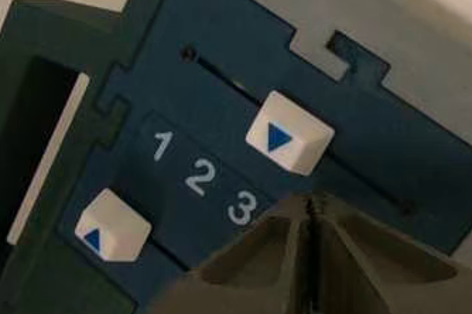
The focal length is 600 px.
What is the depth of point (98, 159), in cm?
18.2
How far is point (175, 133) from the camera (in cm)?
17.0
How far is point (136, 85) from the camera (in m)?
0.172
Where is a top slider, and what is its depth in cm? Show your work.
Location: (290, 132)
Edge pixels: (257, 114), (321, 156)
Size in pixels = √((321 - 257)² + (156 - 114)²) = 77 px
Physical size ≈ 1.9 cm
Depth = focal length × physical size / size in pixels = 600 × 1.9 / 77 = 14.8 cm
